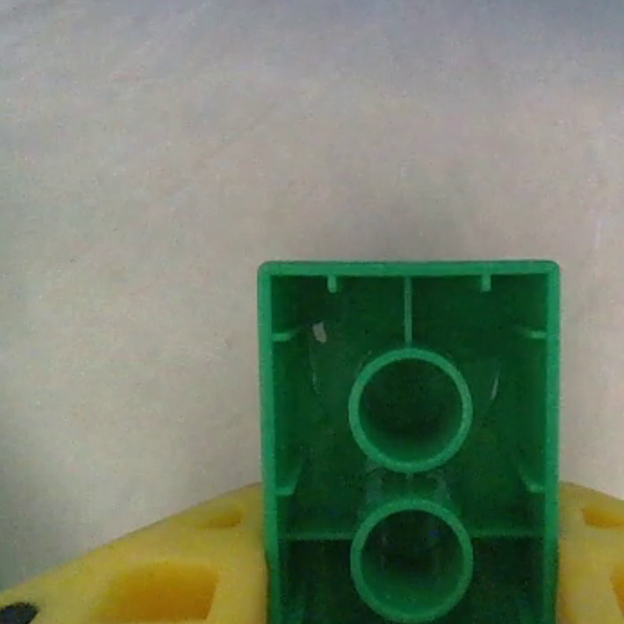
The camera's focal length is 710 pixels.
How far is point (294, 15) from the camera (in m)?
0.103
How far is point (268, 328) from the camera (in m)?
0.074
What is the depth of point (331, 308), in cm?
8.6
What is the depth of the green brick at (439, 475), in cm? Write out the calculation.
Actual size ≈ 3.1 cm
Endpoints: (265, 475), (556, 475)
Size in pixels = 556 - 265 = 291 px
Distance from the camera = focal length * actual size / size in pixels = 710 * 3.1 / 291 = 7.6 cm
